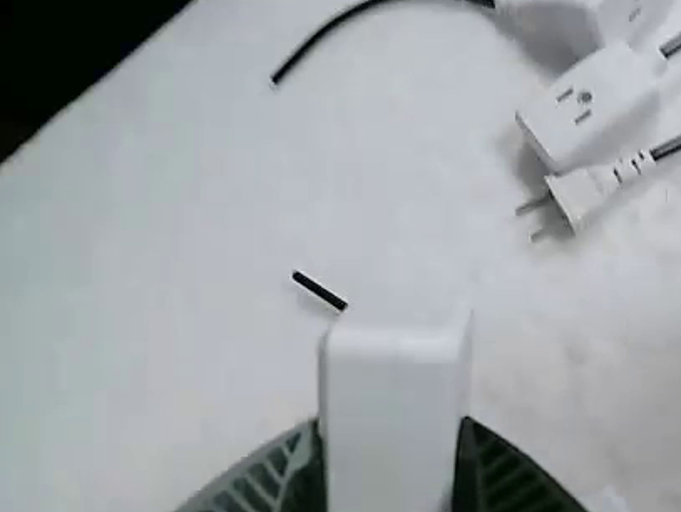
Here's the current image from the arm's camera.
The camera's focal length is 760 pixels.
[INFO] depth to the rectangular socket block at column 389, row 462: 0.119 meters
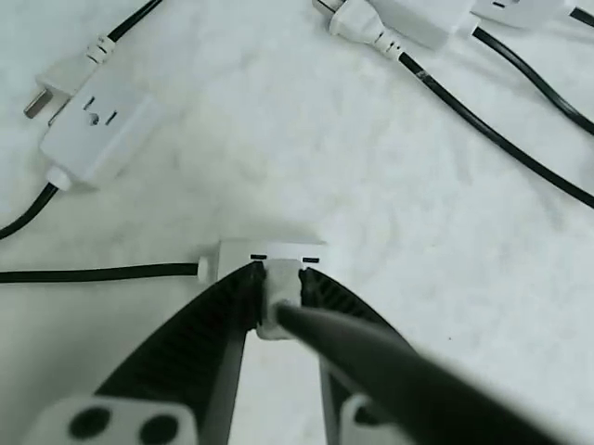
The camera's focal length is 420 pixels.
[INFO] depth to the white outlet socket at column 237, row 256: 0.195 meters
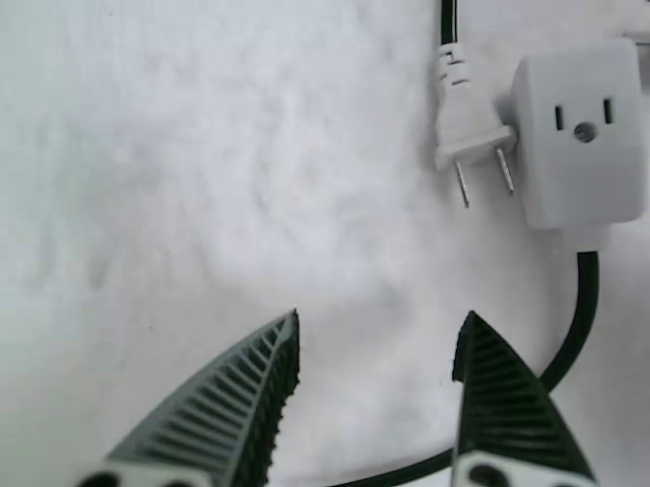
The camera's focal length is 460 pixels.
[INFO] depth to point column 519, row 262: 0.133 meters
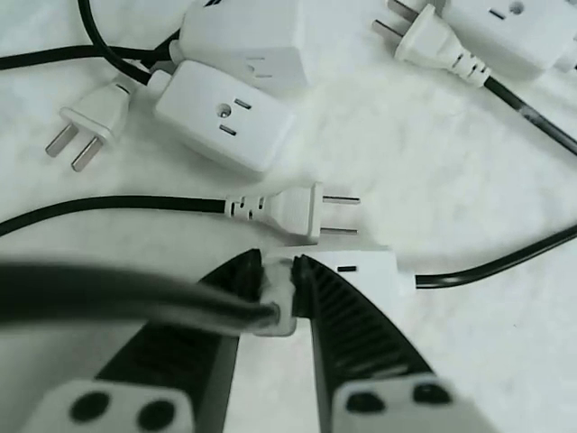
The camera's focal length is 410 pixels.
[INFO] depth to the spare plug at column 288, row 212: 0.161 meters
